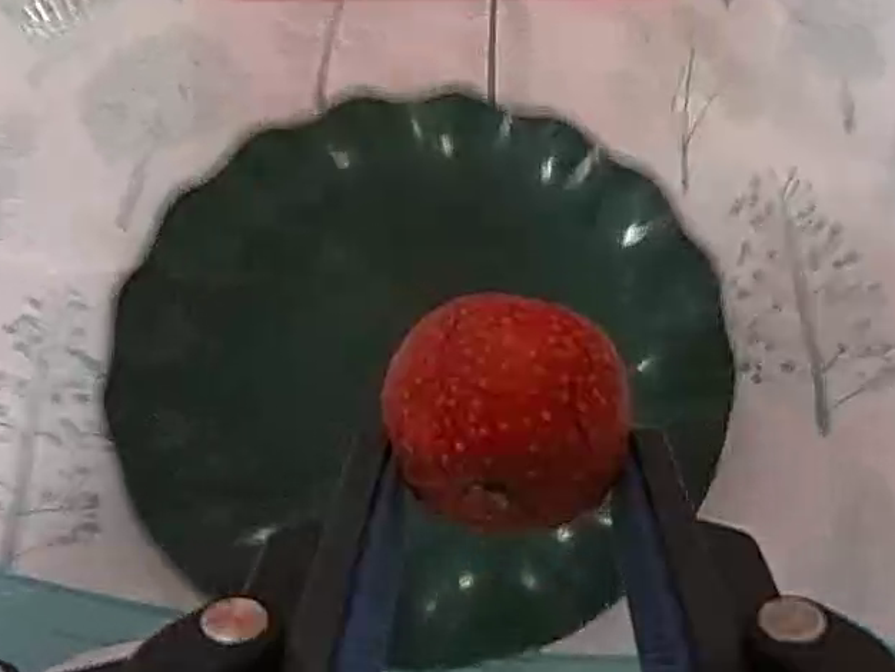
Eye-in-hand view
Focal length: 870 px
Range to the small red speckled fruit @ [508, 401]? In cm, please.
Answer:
10.8 cm.
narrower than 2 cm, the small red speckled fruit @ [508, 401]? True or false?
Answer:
False.
